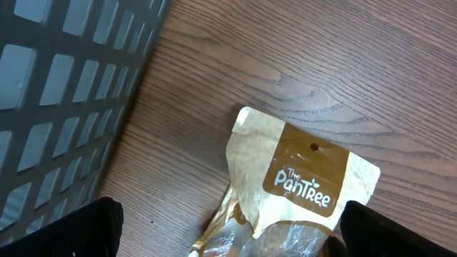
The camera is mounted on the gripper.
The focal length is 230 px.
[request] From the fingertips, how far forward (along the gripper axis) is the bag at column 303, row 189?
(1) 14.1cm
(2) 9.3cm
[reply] (2)
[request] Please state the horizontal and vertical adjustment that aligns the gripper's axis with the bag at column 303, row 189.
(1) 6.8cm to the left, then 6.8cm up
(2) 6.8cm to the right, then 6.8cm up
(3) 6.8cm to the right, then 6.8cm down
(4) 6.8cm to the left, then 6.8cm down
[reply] (3)
